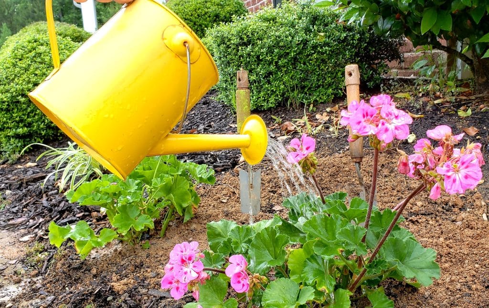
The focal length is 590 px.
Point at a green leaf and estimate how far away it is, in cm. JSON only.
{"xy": [411, 260], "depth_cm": 67.8}
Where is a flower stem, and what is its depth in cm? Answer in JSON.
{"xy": [386, 234], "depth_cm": 65.8}
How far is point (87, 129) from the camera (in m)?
0.628
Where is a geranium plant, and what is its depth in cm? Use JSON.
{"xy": [135, 202], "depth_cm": 96.3}
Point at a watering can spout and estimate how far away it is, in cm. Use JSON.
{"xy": [218, 142], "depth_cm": 75.3}
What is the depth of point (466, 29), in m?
1.144
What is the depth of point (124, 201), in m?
0.933
